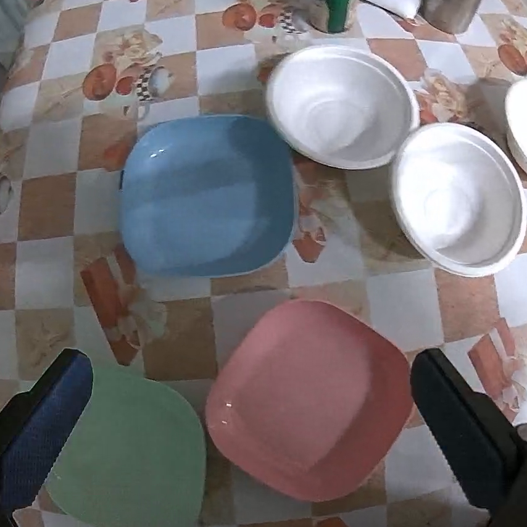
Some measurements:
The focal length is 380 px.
1. If the camera turned away from the green plate @ 127,473 by mistake, from which edge of the view would the green plate @ 127,473 leave, left or right?
left
2. Would swinging the camera right bring the green plate @ 127,473 closer to the middle of the image?
no
